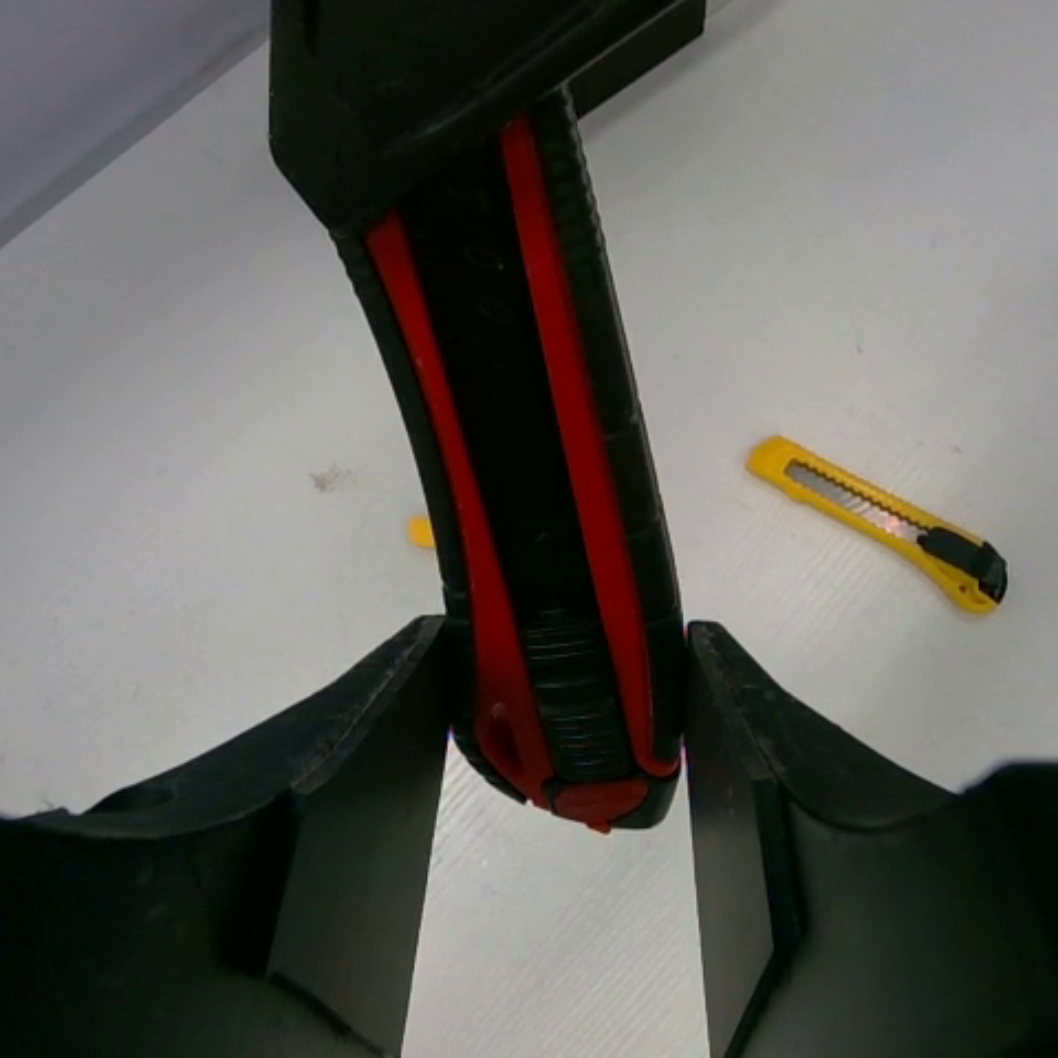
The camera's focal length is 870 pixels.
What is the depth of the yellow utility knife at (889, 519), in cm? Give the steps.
Actual size ≈ 12.4 cm
Opposite edges: (767, 441), (1004, 594)
Size in the image = √((1004 − 767)² + (594 − 441)²) = 282 px
Distance = focal length × actual size ÷ size in the image = 870 × 12.4 ÷ 282 = 38.3 cm
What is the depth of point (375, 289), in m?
0.105
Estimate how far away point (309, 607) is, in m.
0.404
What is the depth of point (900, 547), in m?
0.386
